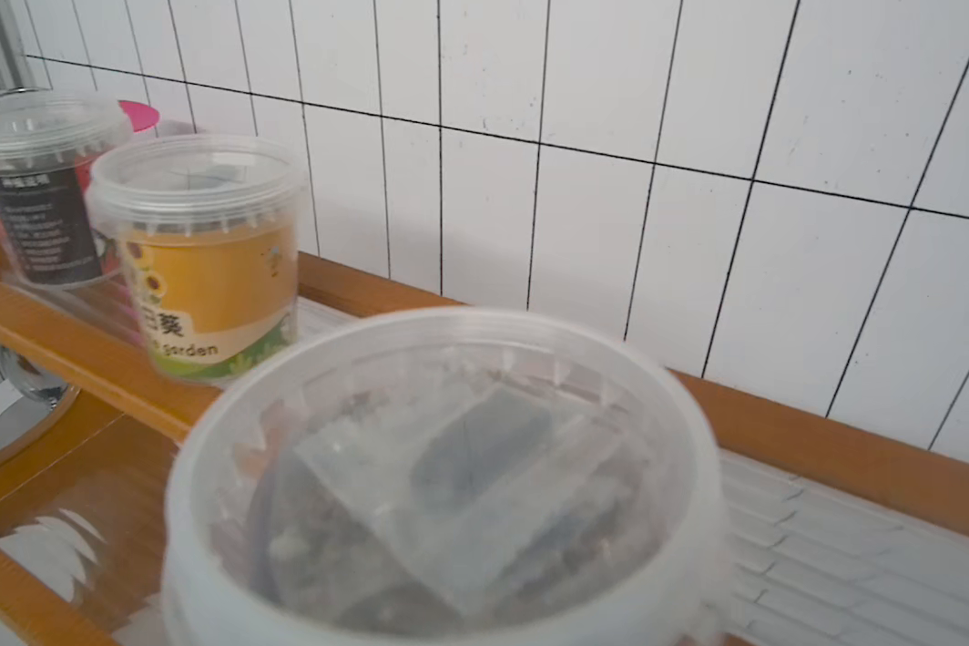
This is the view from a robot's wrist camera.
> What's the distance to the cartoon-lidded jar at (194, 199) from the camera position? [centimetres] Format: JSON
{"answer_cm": 18.3}
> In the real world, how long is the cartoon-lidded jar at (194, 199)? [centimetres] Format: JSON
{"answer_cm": 8.3}
